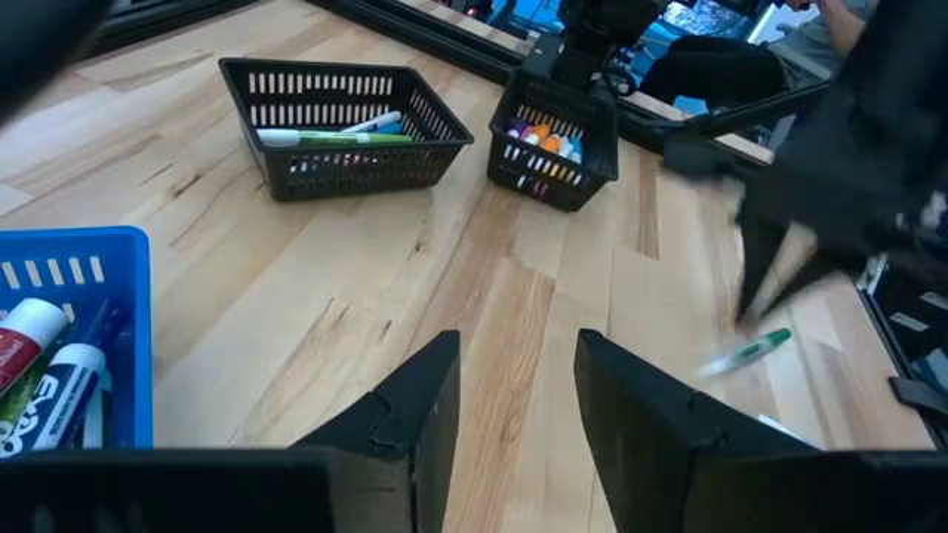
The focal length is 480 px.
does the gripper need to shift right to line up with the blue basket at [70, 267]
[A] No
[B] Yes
[A]
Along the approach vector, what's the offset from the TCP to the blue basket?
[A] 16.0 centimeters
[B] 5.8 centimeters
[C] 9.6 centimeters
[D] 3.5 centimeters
[C]
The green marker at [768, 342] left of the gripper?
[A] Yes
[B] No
[B]
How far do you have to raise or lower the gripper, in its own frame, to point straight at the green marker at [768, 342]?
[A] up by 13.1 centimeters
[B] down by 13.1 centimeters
[B]
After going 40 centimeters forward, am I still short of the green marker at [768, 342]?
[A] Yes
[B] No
[B]
